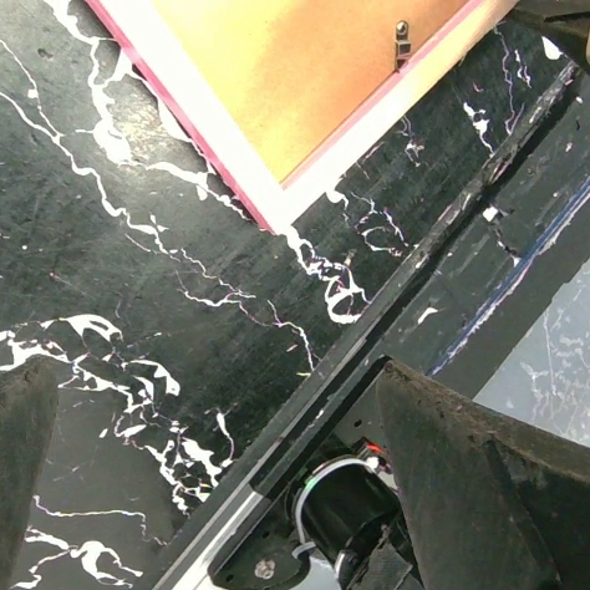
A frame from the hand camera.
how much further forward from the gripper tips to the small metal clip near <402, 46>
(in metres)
0.19 m
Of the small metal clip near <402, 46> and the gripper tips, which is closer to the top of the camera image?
the small metal clip near <402, 46>
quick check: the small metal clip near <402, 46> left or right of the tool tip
right
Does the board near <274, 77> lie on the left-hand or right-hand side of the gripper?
right
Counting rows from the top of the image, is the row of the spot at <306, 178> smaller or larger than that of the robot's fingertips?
smaller
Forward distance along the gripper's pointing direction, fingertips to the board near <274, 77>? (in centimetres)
16 cm
